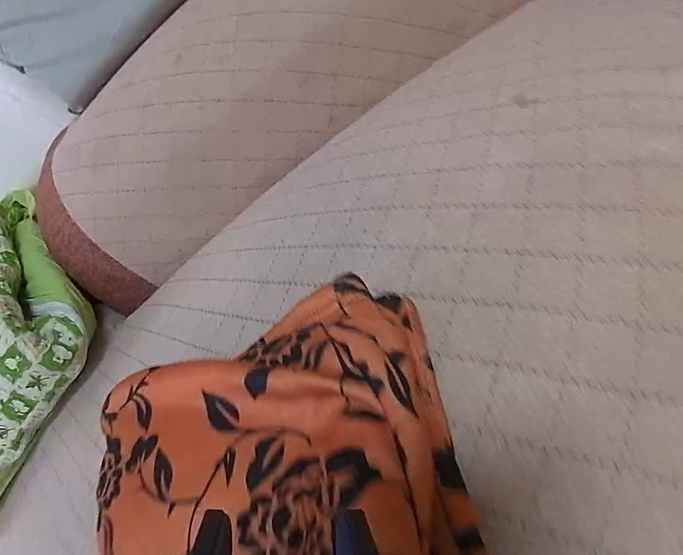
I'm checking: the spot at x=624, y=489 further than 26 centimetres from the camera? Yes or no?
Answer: No
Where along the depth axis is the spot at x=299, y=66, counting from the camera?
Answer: Around 45.9 centimetres
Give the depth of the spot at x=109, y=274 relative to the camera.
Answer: Around 54.4 centimetres
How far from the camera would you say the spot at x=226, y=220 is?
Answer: Around 53.2 centimetres
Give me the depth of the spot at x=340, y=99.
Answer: Around 48.0 centimetres
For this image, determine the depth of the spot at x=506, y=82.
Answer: Around 34.6 centimetres
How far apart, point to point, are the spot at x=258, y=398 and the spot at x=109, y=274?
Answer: Around 42.3 centimetres
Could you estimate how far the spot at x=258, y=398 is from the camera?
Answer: Around 21.5 centimetres
